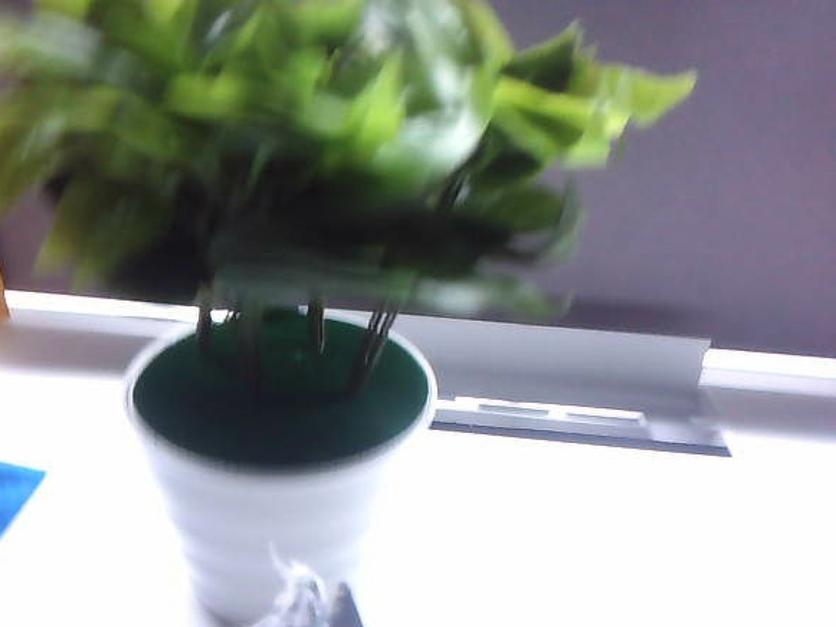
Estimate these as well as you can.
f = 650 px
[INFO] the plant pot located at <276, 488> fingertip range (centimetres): 19
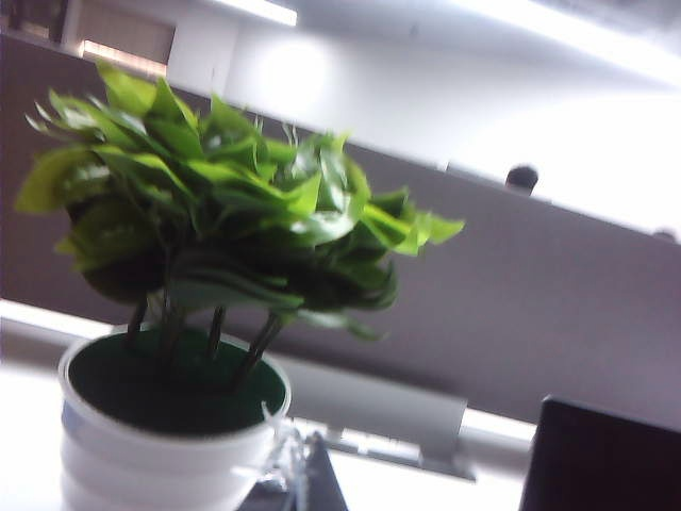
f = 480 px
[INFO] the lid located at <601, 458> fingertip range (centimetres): 26
